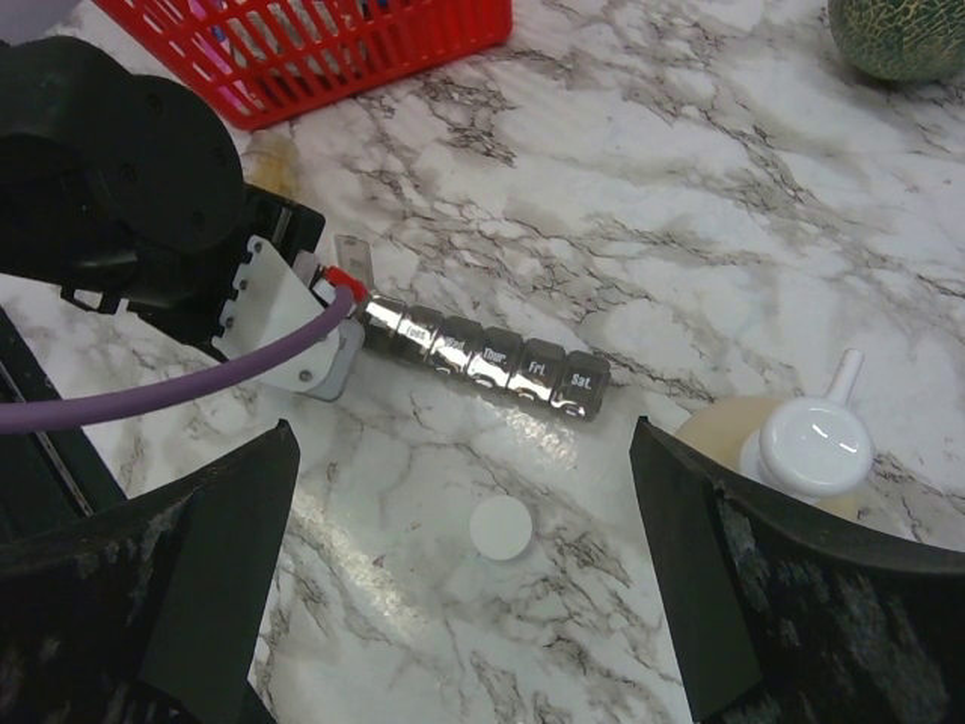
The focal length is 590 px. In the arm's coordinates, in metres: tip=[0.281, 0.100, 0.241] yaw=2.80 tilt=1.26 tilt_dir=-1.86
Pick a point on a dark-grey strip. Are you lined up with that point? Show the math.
Dark-grey strip: at (483, 364)
Spot straight below the gripper: (548, 536)
Error right in the picture ≈ -0.034 m
Error up in the picture ≈ 0.105 m
Picture right, in the arm's axes = (cos(yaw), sin(yaw)) = (cos(2.80), sin(2.80)) = (-0.942, 0.335)
Picture up, in the arm's axes = (-sin(yaw), cos(yaw)) = (-0.335, -0.942)
Move = error right × picture right + error up × picture up = -0.034 × (-0.942, 0.335) + 0.105 × (-0.335, -0.942) = (-0.003, -0.110) m
Target = tip + move = (0.281, 0.100) + (-0.003, -0.110) = (0.278, -0.010) m
Length of the move = √((-0.003)² + (-0.110)²) = 0.110 m
Lined up (within 0.02 m)? 0.110 ≥ 0.02, so no
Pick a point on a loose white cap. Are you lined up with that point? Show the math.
Loose white cap: at (501, 528)
Spot straight below the gripper: (548, 536)
Error right in the picture ≈ -0.028 m
Error up in the picture ≈ 0.004 m
Picture right, in the arm's axes = (cos(yaw), sin(yaw)) = (cos(2.80), sin(2.80)) = (-0.942, 0.335)
Picture up, in the arm's axes = (-sin(yaw), cos(yaw)) = (-0.335, -0.942)
Move = error right × picture right + error up × picture up = -0.028 × (-0.942, 0.335) + 0.004 × (-0.335, -0.942) = (0.025, -0.013) m
Target = tip + move = (0.281, 0.100) + (0.025, -0.013) = (0.306, 0.087) m
Length of the move = √(0.025² + (-0.013)²) = 0.028 m
Lined up (within 0.02 m)? 0.028 ≥ 0.02, so no
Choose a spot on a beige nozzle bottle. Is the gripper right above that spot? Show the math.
Beige nozzle bottle: at (807, 444)
Spot straight below the gripper: (548, 536)
Error right in the picture ≈ 0.091 m
Error up in the picture ≈ 0.003 m
Picture right, in the arm's axes = (cos(yaw), sin(yaw)) = (cos(2.80), sin(2.80)) = (-0.942, 0.335)
Picture up, in the arm's axes = (-sin(yaw), cos(yaw)) = (-0.335, -0.942)
Move = error right × picture right + error up × picture up = 0.091 × (-0.942, 0.335) + 0.003 × (-0.335, -0.942) = (-0.087, 0.028) m
Target = tip + move = (0.281, 0.100) + (-0.087, 0.028) = (0.194, 0.128) m
Length of the move = √((-0.087)² + 0.028²) = 0.091 m
Lined up (within 0.02 m)? 0.091 ≥ 0.02, so no
